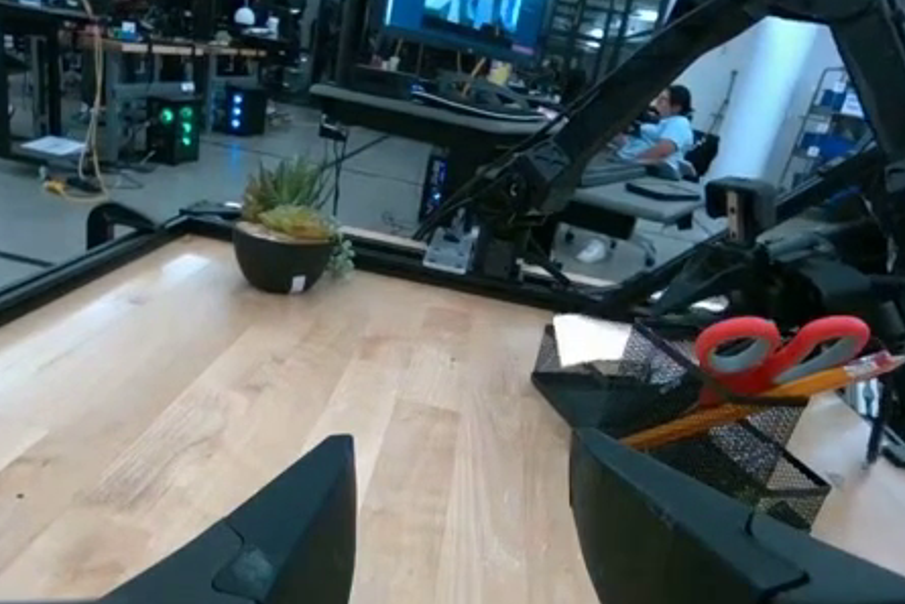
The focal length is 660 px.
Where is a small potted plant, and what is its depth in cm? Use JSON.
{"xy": [289, 243], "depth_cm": 61.4}
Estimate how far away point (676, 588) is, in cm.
7.2
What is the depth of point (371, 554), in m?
0.337
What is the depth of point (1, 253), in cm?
262.3
